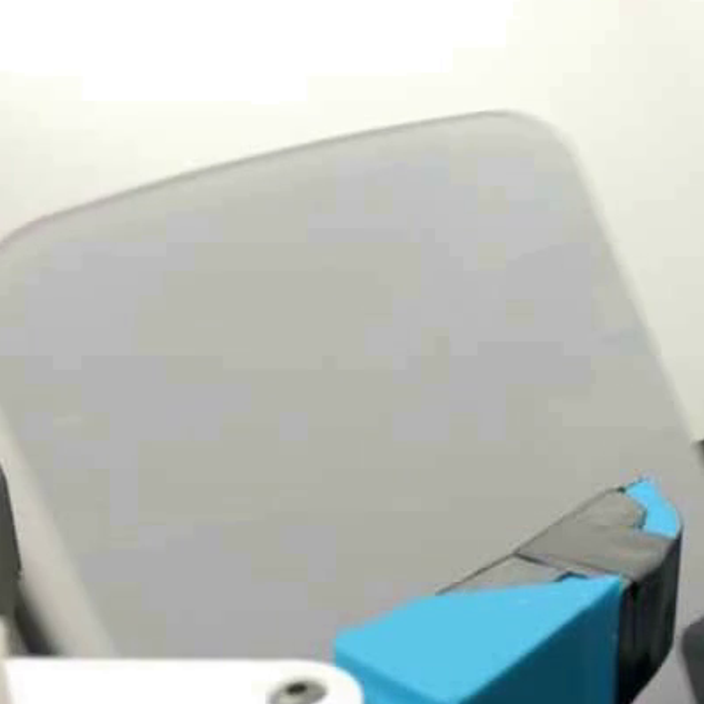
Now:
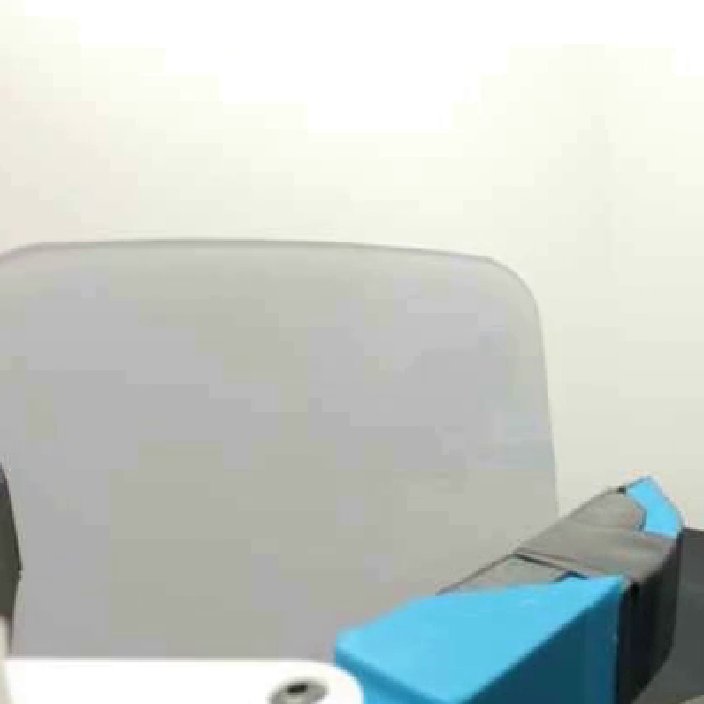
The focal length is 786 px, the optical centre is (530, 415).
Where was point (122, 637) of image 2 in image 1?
[233, 573]
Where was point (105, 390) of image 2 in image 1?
[140, 344]
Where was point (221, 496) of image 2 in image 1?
[287, 421]
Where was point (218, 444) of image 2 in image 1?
[268, 372]
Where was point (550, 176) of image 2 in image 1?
[615, 52]
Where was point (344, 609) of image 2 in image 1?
[447, 505]
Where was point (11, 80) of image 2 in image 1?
[92, 143]
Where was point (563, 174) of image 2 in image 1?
[627, 45]
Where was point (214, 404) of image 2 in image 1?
[251, 333]
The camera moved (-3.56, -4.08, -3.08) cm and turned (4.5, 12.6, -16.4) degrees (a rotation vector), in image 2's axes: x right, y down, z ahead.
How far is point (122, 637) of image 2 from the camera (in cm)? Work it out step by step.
Same point in image 1: (233, 573)
Lens distortion: too large to triangulate
Estimated depth ≈ 27.5 cm
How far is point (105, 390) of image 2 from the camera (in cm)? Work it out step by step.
Same point in image 1: (140, 344)
Lens distortion: too large to triangulate
Estimated depth ≈ 27.3 cm
